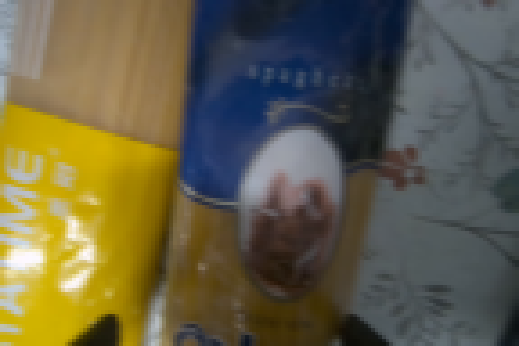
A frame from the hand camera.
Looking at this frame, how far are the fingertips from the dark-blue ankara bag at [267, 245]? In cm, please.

4.1

